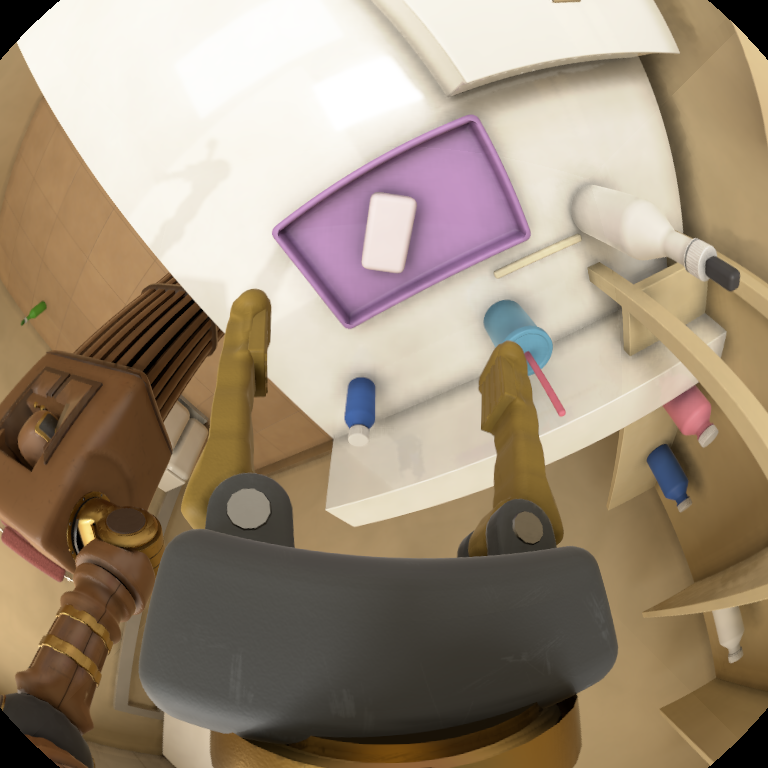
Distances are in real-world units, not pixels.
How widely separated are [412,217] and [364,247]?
0.062m

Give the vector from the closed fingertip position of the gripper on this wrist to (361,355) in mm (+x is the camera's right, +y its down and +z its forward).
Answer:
(-33, -21, 306)

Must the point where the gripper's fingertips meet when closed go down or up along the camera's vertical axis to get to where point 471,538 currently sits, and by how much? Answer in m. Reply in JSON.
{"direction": "down", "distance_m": 0.063}

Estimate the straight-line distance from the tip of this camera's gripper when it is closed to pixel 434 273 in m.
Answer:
0.247

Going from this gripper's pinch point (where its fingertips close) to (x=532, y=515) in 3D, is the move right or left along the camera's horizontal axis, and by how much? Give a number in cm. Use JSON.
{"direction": "right", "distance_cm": 3.8}

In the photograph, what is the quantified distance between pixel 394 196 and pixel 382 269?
84 millimetres

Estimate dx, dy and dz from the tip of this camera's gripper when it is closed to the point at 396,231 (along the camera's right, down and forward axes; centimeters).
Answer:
(1.3, -14.2, 16.1)

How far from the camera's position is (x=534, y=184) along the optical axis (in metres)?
0.277

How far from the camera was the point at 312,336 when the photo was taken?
0.418 m

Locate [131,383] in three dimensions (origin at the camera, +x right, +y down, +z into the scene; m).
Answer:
(-0.423, -0.001, 0.384)

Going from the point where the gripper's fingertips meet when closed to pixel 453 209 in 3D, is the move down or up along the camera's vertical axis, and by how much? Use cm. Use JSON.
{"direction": "up", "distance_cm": 17.8}

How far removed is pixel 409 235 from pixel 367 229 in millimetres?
46

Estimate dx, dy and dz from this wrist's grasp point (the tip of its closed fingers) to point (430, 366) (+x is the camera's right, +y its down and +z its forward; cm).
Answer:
(7.0, -0.6, 32.1)

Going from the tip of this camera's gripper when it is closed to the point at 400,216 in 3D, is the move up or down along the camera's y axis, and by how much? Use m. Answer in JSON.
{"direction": "up", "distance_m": 0.155}

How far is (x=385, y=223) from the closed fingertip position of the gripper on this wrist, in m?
0.215

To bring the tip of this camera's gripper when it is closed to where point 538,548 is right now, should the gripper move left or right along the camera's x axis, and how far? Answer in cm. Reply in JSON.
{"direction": "right", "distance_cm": 3.7}

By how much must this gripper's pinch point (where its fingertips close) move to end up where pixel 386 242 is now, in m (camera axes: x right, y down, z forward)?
(0.003, -0.132, 0.169)

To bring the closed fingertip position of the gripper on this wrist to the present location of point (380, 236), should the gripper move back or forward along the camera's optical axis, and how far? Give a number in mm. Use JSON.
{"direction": "forward", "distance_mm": 164}

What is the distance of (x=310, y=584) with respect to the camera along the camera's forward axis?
0.035 m

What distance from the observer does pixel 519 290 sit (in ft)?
1.220
